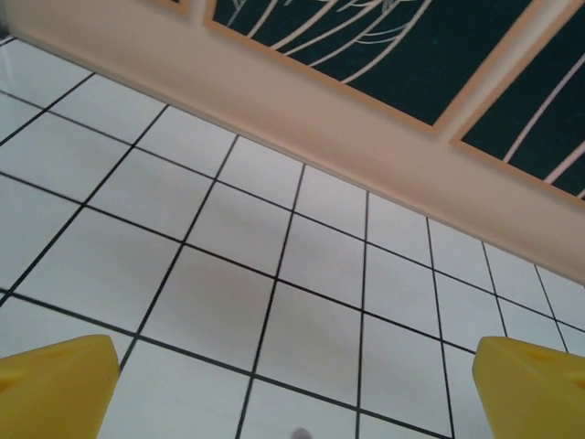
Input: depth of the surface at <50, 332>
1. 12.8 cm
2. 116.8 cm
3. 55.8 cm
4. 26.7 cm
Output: 4.
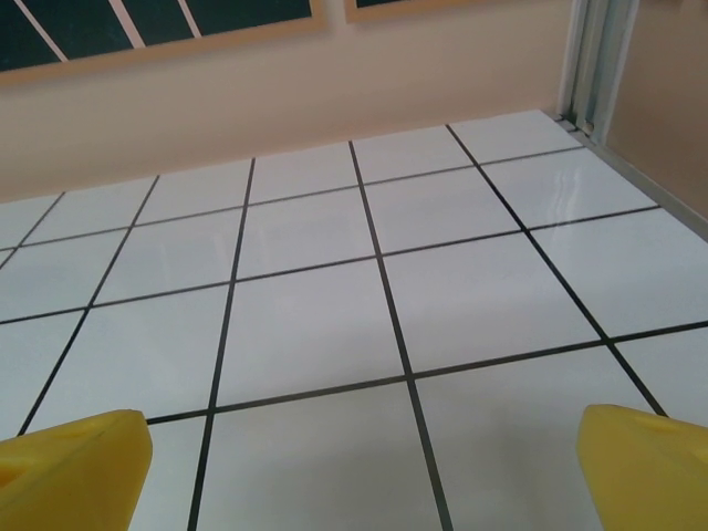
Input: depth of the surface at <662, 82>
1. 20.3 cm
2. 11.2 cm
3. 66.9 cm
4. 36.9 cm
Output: 4.
